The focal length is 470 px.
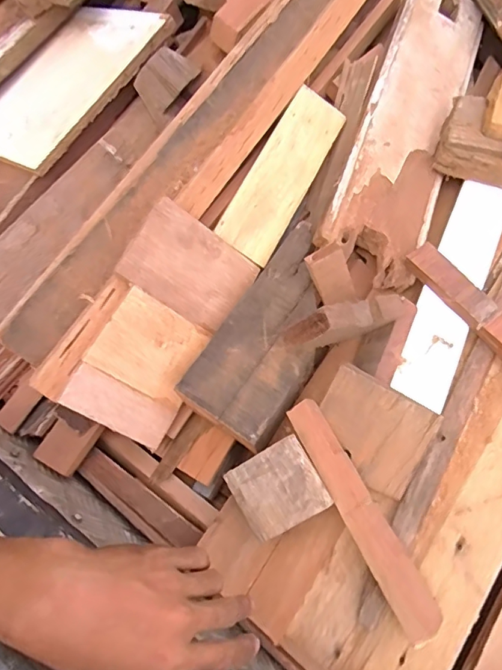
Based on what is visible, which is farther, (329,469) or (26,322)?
(26,322)

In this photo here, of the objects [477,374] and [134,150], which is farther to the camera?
[134,150]

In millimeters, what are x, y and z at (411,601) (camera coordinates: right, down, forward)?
(138, 227, 398)

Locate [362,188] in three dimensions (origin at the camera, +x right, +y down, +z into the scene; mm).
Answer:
(137, -180, 568)

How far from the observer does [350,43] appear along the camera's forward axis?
699mm

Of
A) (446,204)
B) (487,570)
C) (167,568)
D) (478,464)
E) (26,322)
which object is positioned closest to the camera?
(167,568)

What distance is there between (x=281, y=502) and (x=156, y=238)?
0.31 metres

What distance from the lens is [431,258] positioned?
53.8cm

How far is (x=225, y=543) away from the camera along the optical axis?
489mm

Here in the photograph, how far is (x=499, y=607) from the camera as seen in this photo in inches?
16.05

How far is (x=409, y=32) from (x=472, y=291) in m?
0.41

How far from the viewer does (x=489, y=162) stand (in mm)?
564

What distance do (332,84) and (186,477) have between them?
0.58 m

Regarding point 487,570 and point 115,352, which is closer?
point 487,570

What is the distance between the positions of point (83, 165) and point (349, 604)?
644 millimetres

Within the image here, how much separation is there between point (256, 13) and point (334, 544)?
717mm

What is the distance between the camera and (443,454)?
0.48 m

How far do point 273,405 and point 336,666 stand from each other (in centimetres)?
24.1

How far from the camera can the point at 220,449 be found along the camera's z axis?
0.55 m

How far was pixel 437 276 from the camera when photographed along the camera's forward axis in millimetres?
529

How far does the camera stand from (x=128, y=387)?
51.8 centimetres

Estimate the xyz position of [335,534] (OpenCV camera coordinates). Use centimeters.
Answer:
(8.5, 20.0, 46.8)

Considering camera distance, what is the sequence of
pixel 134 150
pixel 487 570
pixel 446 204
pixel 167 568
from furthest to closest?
1. pixel 134 150
2. pixel 446 204
3. pixel 487 570
4. pixel 167 568
